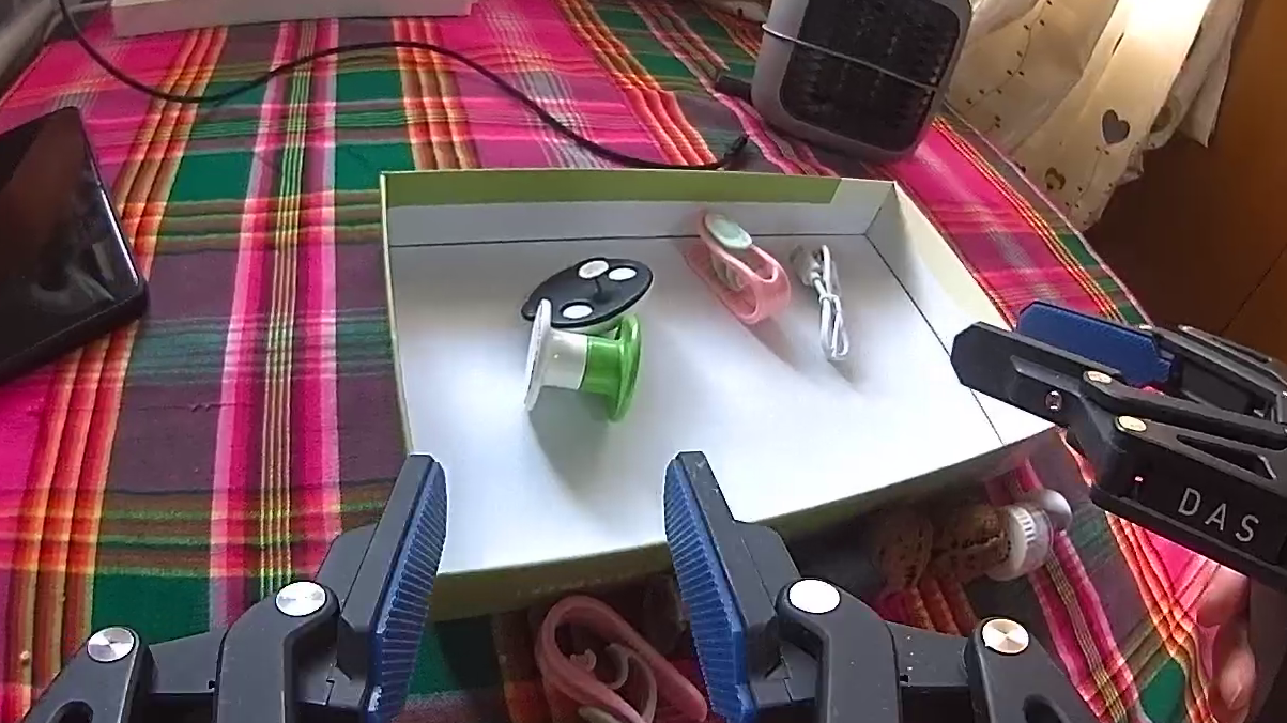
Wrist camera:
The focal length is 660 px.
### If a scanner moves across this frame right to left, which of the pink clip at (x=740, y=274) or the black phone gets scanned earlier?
the pink clip

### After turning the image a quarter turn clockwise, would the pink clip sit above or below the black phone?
below

